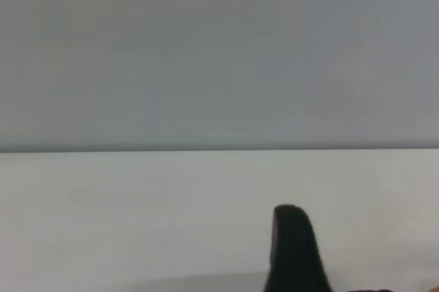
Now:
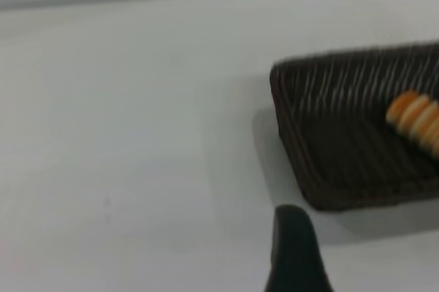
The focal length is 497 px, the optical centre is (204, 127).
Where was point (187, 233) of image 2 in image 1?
out of view
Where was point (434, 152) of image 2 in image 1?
out of view
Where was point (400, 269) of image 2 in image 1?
out of view
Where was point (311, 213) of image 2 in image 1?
out of view
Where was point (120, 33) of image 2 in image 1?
out of view
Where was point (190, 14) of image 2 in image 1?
[82, 183]
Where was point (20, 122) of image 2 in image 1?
out of view
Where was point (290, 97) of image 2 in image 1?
out of view
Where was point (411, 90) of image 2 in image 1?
out of view
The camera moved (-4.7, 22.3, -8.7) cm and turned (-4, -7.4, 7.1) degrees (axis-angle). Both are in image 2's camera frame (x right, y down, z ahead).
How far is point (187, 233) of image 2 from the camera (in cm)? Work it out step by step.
In image 1: out of view, so can't triangulate
Depth ≈ 56.2 cm
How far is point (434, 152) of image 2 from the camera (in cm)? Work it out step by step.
In image 1: out of view, so can't triangulate
Depth ≈ 59.7 cm
